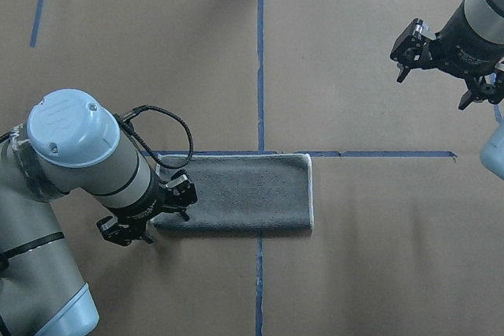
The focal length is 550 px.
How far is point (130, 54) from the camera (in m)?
0.970
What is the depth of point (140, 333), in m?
0.795
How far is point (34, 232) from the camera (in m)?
0.553
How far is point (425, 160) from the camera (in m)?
0.898
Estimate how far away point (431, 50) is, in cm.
67.5
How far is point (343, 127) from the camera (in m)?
0.917
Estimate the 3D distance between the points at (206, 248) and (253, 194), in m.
0.112
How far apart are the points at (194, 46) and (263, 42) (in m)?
0.123
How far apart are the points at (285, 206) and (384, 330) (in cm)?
23.7
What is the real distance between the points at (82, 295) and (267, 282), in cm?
31.2
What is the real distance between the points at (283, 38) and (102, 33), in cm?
32.2
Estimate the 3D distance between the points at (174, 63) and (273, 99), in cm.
18.7
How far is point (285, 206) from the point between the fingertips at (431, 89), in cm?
27.2
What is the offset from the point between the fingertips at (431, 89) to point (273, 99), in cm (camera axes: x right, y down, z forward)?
-21.7, -2.5, 17.9
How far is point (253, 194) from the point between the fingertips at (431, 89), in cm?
30.4
